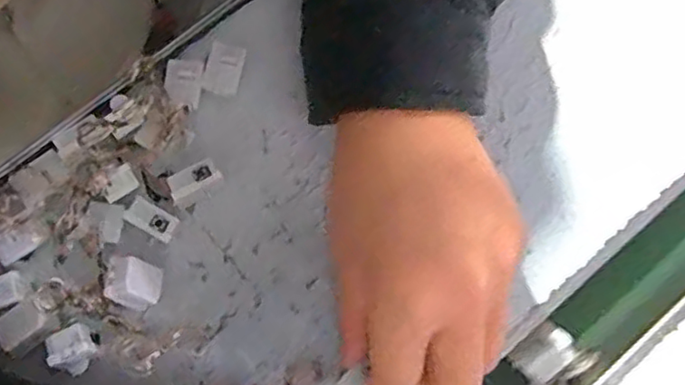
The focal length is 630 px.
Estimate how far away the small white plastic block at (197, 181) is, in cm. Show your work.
Endpoints: (170, 197), (220, 172)
Real size ~ 2.8 cm
Size in pixels = sqrt((220 - 170)**2 + (197 - 172)**2) = 56 px
Depth = focal length * real size / size in pixels = 630 * 2.8 / 56 = 31.5 cm
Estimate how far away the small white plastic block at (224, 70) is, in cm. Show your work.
Endpoints: (229, 45), (217, 96)
Real size ~ 2.8 cm
Size in pixels = sqrt((229 - 217)**2 + (96 - 45)**2) = 52 px
Depth = focal length * real size / size in pixels = 630 * 2.8 / 52 = 33.9 cm
